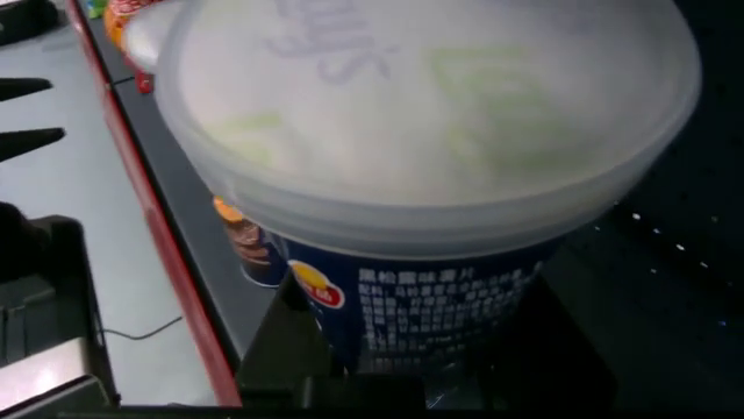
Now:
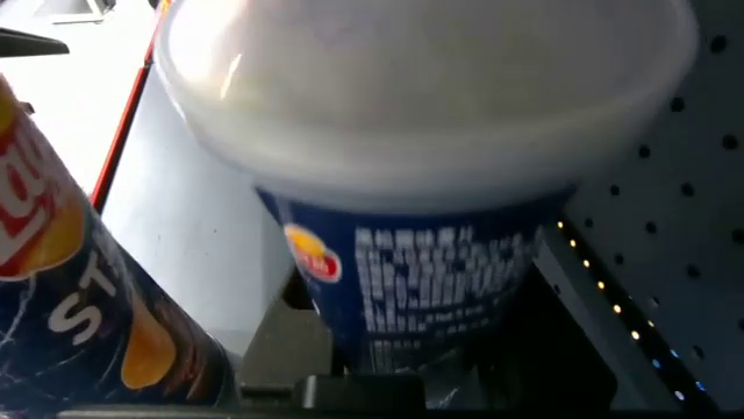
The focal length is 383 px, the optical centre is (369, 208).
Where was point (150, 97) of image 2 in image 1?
[141, 109]
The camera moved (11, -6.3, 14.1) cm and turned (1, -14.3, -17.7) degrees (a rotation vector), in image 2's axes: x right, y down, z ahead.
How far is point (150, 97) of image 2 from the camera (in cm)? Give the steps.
Same point in image 1: (141, 109)
Lens distortion: small
Without the rotation = (141, 109) rotated by (-1, 14.3, 17.7) degrees = (290, 81)
Shift in x = 290 − 150 = 140 px
Pixels from centre = 290 − 369 = -79 px
Depth = (focal length × move right − pixels from centre × move ahead) ÷ shift = (383 × 11 − (-79) × 14.1) ÷ 140 = (4213 − (-1113.9)) ÷ 140 = 5326.9 ÷ 140 = 38.0 cm
